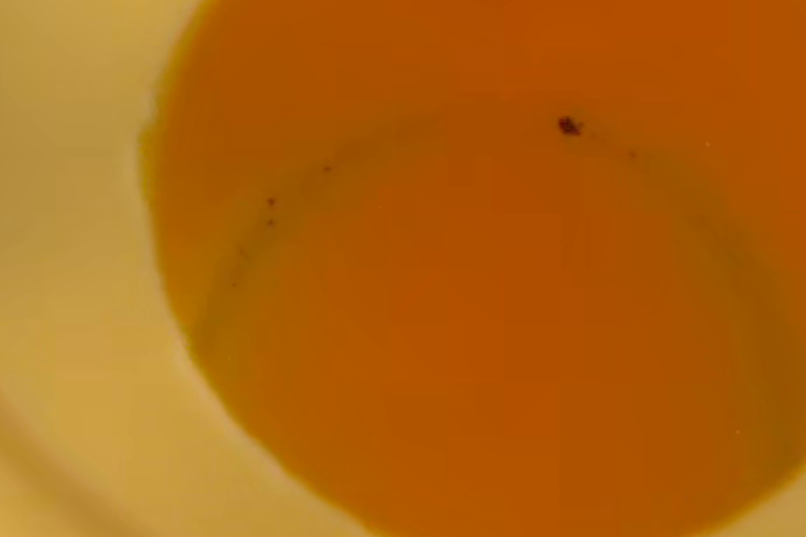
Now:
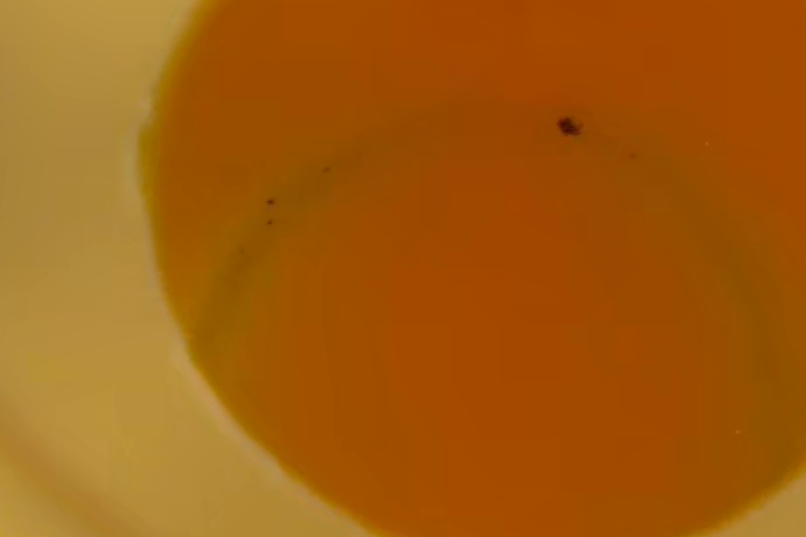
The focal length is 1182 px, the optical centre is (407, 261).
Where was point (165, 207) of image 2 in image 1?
moved
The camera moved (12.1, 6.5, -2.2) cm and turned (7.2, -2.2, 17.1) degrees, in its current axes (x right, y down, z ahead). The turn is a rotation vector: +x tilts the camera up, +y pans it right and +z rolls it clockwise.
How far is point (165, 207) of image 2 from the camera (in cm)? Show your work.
Same point in image 1: it moved, so can't triangulate
Depth ≈ 6.8 cm
